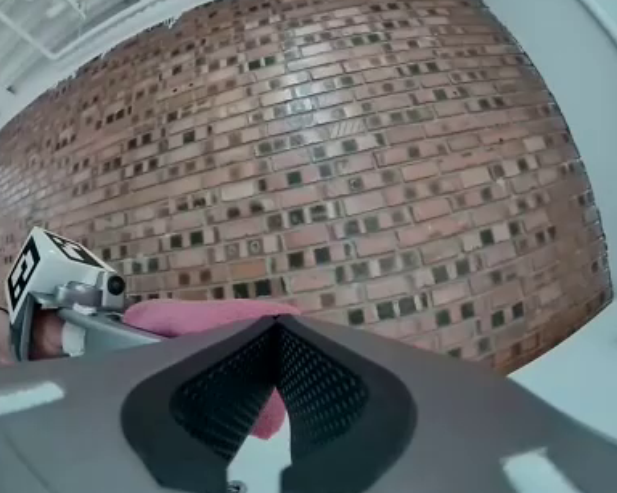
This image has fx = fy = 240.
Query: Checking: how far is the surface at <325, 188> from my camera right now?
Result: Around 27.2 in.
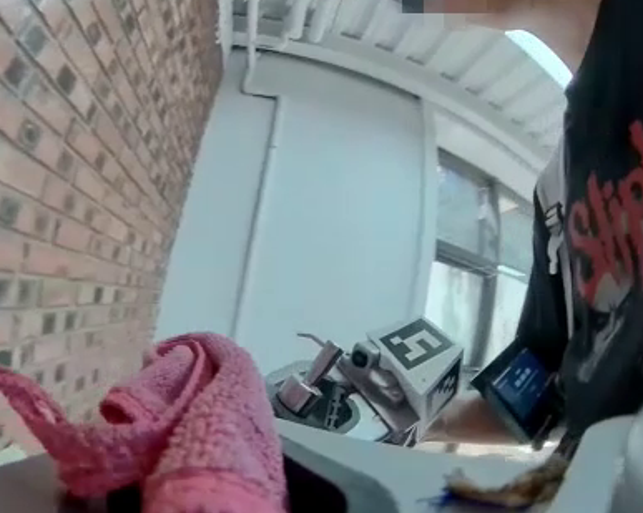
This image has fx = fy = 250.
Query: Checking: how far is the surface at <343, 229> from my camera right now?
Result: Around 52.6 in.
